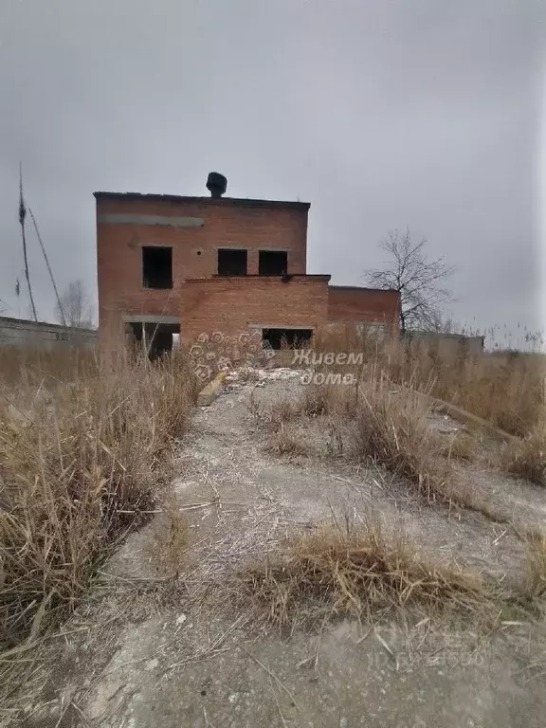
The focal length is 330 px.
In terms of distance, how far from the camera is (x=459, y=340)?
705 centimetres

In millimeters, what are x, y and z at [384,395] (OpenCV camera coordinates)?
(1100, 314, 3244)

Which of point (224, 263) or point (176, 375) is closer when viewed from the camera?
point (176, 375)

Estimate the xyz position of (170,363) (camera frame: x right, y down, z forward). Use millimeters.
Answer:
(-1387, -6, 4430)

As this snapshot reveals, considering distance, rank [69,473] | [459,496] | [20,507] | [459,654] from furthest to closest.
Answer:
[459,496], [69,473], [20,507], [459,654]

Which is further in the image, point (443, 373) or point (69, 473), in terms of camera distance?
point (443, 373)

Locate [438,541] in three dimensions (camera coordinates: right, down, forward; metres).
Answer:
(0.96, 1.04, 1.91)

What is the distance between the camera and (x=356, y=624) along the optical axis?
4.35 feet

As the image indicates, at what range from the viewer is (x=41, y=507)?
1555 millimetres

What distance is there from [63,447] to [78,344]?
1148 millimetres

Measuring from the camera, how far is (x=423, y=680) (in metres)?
1.14

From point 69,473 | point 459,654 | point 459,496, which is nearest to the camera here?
point 459,654

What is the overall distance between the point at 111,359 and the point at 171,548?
203 centimetres

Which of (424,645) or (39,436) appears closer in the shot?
(424,645)

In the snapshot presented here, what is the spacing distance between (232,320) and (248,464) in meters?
8.34

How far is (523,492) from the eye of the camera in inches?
107

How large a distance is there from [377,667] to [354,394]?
2856 mm

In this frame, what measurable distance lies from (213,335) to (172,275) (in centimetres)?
797

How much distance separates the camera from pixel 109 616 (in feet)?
4.56

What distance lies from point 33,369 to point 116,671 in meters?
1.95

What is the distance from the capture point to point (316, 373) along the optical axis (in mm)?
5344

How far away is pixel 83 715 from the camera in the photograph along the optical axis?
1052 mm

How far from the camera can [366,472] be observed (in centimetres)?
279
